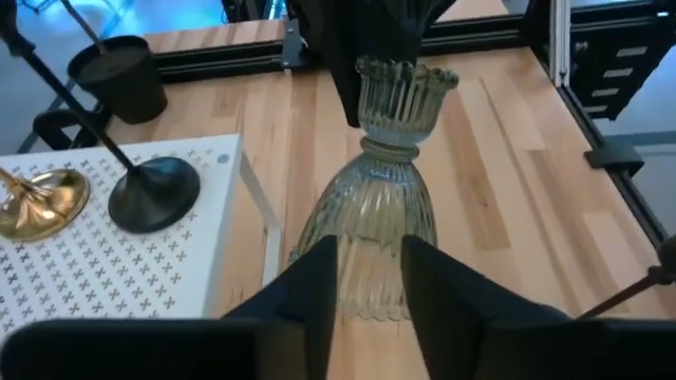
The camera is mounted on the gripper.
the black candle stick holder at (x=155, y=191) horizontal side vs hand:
left
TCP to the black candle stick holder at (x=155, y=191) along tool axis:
0.138 m
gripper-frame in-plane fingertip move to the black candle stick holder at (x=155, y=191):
0.146 m left / 0.028 m down
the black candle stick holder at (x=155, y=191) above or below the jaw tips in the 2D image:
above
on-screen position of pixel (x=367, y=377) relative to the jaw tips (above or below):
below
